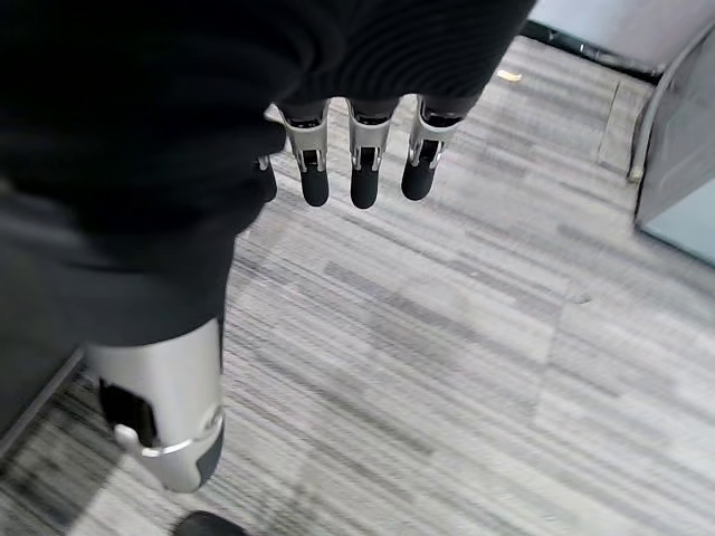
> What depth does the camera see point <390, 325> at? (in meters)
The depth is 0.603 meters.
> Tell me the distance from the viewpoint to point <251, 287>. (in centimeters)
It's roughly 62.2 centimeters from the lens.
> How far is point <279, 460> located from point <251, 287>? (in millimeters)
Around 282 millimeters.
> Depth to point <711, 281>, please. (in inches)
The camera is 26.4 inches from point <711, 281>.
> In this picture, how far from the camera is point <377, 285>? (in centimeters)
63.2 centimeters from the camera.
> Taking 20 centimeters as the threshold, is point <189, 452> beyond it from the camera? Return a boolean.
false
